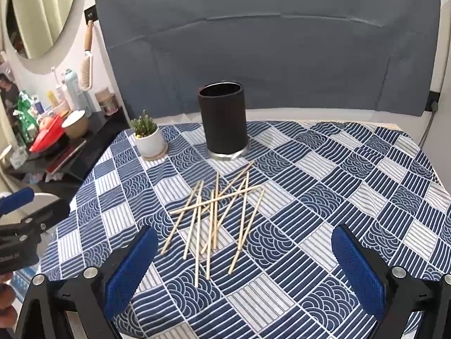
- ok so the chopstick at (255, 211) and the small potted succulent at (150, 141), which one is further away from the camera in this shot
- The small potted succulent
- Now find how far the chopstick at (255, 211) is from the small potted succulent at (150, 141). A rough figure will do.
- 32 cm
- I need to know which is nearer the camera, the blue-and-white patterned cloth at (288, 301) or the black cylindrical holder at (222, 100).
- The blue-and-white patterned cloth
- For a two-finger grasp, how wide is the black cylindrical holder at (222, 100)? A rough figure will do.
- 10 cm
